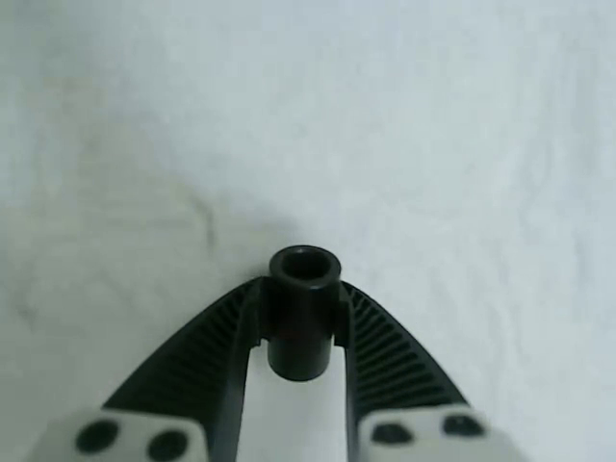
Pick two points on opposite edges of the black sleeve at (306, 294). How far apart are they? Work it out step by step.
Actual size ≈ 4.1 cm
Edges: (303, 380), (309, 245)
Size in pixels = √((309 - 303)² + (380 - 245)²) = 135 px
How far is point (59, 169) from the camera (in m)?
0.131
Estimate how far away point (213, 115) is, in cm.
12.9
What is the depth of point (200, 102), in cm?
12.9
